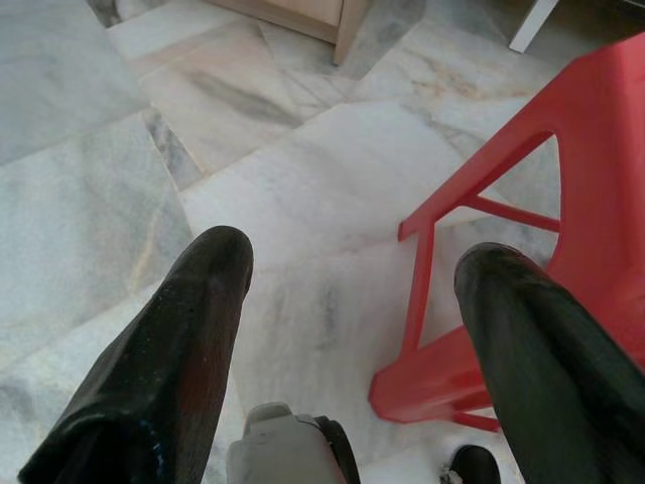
**Question:** Along the camera's optical axis, how much farther is the spot at pixel column 545, row 238 than the spot at pixel column 163, row 297 in centimeters?
**Answer:** 66.2 centimeters

**Question:** Please tell me the depth of the spot at pixel column 22, row 149 as seen from the camera. I need it in centimeters.
**Answer:** 68.7 centimeters

**Question:** What's the length of the vector from the spot at pixel column 587, row 168 to the spot at pixel column 337, row 43 in centimeters?
**Answer:** 64.2 centimeters

**Question:** At what distance from the camera does the spot at pixel column 585, row 33 appear in centimeters?
**Answer:** 101.5 centimeters

**Question:** Depth of the spot at pixel column 337, row 43 from the viewer in centimeters?
**Answer:** 80.6 centimeters

